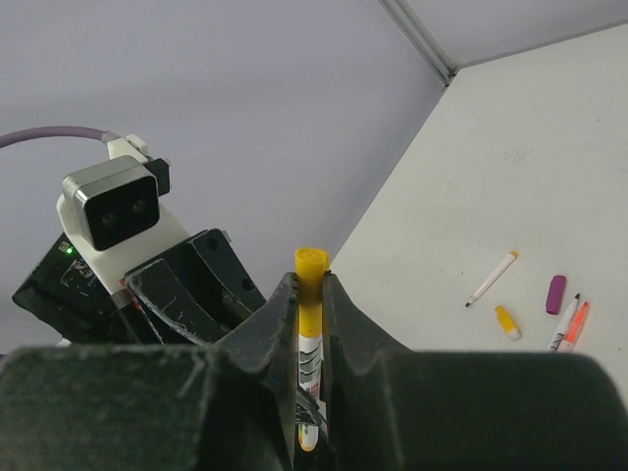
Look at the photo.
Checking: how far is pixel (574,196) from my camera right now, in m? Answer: Maybe 0.443 m.
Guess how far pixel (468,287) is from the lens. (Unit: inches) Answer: The camera is 19.0 in from pixel (468,287).
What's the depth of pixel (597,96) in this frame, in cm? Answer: Around 49.9 cm.
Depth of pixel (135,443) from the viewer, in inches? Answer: Somewhere near 1.2 in.
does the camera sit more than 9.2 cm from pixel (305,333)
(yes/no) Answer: yes
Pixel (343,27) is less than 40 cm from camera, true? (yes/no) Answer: no
